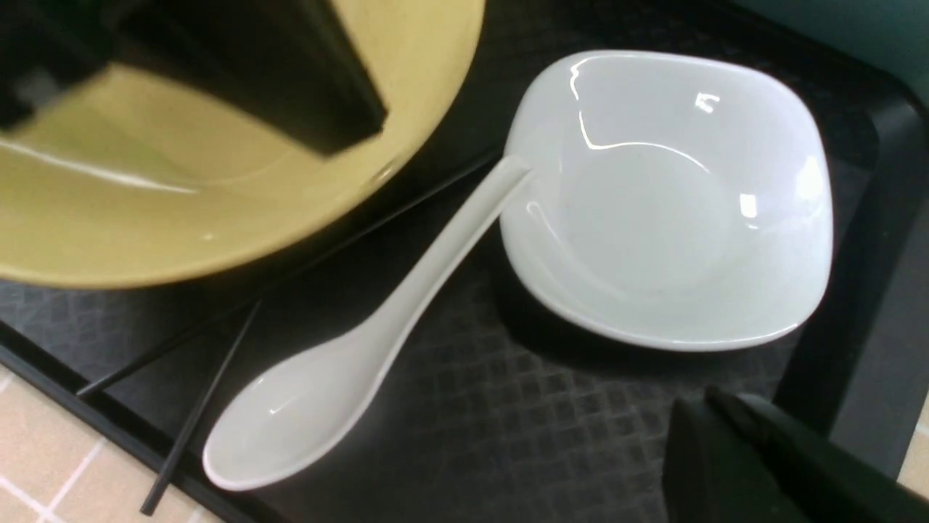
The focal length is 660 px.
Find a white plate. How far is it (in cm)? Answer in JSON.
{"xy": [669, 245], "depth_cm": 27.7}
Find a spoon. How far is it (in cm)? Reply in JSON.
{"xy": [292, 415], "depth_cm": 23.9}
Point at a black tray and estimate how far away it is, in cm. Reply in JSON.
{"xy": [511, 431], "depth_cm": 25.2}
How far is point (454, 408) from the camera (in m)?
0.254
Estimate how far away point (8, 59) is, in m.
0.133
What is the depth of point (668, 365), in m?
0.263
